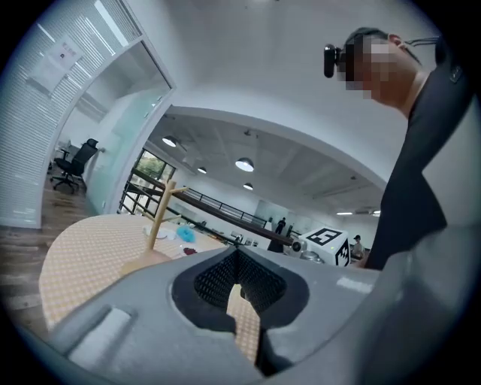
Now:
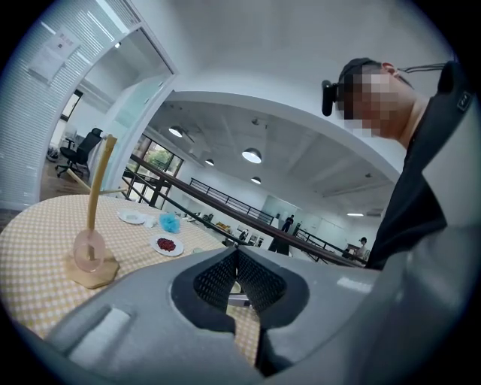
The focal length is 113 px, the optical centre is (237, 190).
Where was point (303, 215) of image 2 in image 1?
[294, 217]
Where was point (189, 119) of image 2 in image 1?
[181, 128]
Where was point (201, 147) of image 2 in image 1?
[193, 156]
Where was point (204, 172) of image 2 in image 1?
[195, 179]
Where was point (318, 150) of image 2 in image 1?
[305, 156]
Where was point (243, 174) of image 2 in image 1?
[235, 181]
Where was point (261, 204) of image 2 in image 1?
[253, 209]
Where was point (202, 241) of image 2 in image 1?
[214, 246]
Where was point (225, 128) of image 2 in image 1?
[217, 137]
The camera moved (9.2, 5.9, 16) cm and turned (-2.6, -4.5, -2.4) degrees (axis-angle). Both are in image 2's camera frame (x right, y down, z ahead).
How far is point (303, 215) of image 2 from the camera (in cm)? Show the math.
Match in image 1: (294, 217)
Lens distortion: too large to triangulate
Depth: about 603.6 cm
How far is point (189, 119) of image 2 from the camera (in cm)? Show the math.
Match in image 1: (181, 128)
Lens distortion: too large to triangulate
Depth: about 421.9 cm
